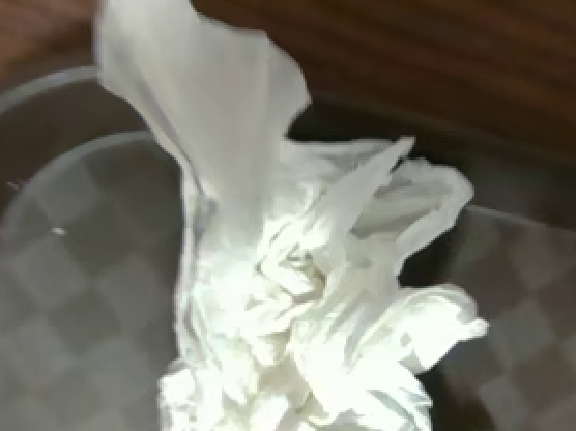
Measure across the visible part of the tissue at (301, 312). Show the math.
Actual size ≈ 5.1 cm
Edges: (177, 335), (454, 286)
Apparent size = sqrt((454 - 177)^2 + (335 - 286)^2) = 281 px
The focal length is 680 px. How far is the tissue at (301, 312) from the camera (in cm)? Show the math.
Depth = focal length * actual size / apparent size = 680 * 5.1 / 281 = 12.3 cm
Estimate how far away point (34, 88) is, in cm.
12.8
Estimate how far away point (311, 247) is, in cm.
11.8
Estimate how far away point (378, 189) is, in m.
0.123
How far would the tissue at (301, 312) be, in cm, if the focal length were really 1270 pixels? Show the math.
Depth = focal length * actual size / apparent size = 1270 * 5.1 / 281 = 23.0 cm
